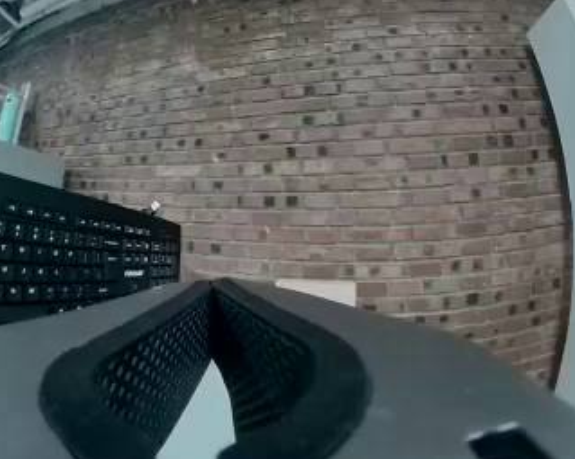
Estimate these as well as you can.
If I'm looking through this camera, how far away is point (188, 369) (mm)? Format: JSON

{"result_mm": 102}

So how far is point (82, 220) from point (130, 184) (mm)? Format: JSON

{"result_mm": 915}

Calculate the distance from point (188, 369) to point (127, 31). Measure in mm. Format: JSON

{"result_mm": 1607}

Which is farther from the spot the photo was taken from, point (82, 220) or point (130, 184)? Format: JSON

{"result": "point (130, 184)"}

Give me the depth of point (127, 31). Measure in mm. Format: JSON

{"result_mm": 1004}

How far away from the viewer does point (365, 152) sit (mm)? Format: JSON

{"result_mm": 953}

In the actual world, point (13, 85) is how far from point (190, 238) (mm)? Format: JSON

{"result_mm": 1771}

